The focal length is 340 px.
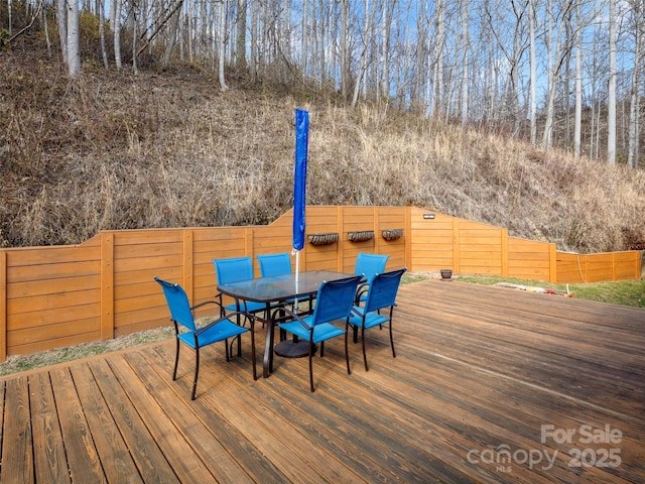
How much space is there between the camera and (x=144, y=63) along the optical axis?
10.4 meters

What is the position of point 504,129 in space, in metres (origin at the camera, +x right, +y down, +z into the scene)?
(7.33, -4.53, 13.79)

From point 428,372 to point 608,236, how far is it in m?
8.28

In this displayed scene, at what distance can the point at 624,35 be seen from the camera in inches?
539

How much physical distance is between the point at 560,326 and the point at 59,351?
17.4 ft

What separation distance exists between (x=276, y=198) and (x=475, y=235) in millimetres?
4192

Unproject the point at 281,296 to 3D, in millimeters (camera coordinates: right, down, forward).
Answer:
(-314, 422, 2627)

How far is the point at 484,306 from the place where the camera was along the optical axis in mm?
4746

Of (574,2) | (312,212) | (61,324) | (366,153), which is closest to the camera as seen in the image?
(61,324)

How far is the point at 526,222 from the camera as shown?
27.9 feet

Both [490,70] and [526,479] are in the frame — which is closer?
[526,479]

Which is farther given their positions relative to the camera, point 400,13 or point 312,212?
point 400,13

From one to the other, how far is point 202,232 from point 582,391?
4.10 meters

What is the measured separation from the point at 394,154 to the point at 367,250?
3.46 meters

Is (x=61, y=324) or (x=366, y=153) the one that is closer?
(x=61, y=324)

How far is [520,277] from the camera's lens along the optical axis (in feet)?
22.8

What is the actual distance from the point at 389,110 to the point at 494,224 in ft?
20.9

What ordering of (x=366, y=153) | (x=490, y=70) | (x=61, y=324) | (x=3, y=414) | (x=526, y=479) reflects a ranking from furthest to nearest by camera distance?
(x=490, y=70) → (x=366, y=153) → (x=61, y=324) → (x=3, y=414) → (x=526, y=479)

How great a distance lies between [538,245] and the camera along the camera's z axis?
6.83m

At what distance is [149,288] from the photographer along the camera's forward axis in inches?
158

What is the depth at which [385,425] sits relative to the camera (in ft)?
6.70

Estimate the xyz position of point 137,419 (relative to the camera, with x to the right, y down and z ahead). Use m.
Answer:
(-1.13, 1.09, 2.09)

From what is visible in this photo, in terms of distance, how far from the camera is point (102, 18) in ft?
33.9
